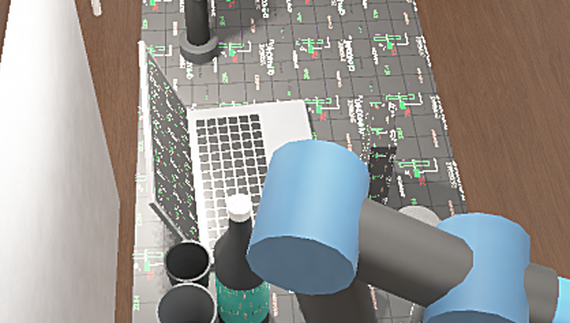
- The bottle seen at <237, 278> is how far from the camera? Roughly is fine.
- It's roughly 1.2 metres from the lens.
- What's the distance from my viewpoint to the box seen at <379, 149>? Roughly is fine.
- It's about 1.3 metres away.
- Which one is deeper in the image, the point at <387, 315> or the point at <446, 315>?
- Probably the point at <387, 315>.
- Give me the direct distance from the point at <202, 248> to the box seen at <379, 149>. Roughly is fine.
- 0.3 metres or so.
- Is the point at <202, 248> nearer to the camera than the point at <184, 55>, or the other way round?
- The point at <202, 248> is closest.
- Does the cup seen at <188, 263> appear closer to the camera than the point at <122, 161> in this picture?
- Yes.
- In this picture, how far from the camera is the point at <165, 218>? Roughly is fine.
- Somewhere near 1.3 metres.
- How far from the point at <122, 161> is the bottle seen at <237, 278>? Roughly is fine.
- Best guess: 1.6 metres.
